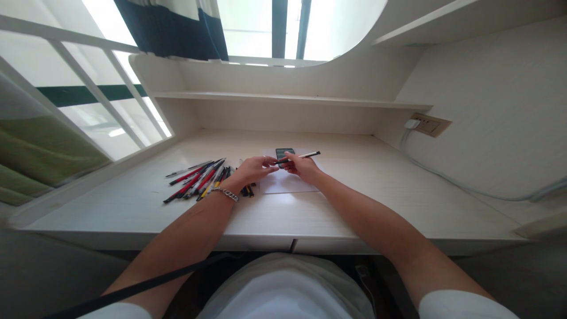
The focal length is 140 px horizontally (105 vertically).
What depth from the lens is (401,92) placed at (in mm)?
626

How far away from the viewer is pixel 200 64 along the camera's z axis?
60.0 cm

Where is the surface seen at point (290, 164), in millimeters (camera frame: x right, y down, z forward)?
(17, 22, 401)

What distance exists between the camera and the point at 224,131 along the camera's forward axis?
836 mm

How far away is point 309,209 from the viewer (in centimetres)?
31.8

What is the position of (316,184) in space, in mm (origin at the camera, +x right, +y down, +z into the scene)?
(79, 86, 336)

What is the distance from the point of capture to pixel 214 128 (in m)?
0.817

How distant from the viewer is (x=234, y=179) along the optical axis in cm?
29.6

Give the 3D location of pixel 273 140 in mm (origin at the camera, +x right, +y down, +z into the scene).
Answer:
(-74, -152, 901)

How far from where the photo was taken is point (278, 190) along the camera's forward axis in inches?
14.46

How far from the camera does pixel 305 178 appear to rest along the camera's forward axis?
35.4 centimetres

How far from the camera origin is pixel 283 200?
0.338 meters
